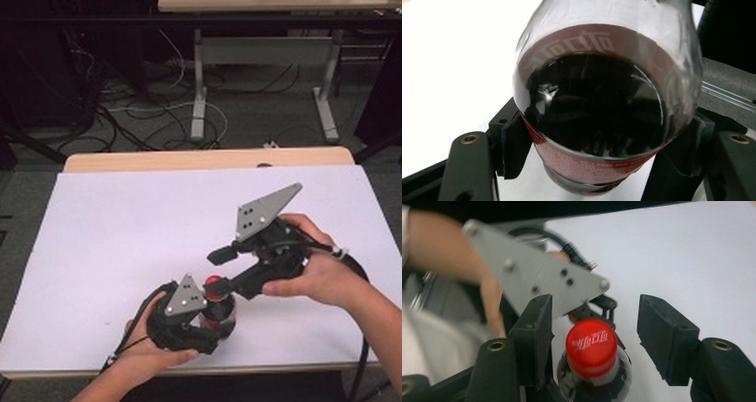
| depth at the red cap at column 592, row 348 | 0.126 m |
| farther object (the surface at column 570, row 371 | the surface at column 561, row 337) | the surface at column 561, row 337 |
| camera range to the surface at column 577, row 354 | 0.126 m |
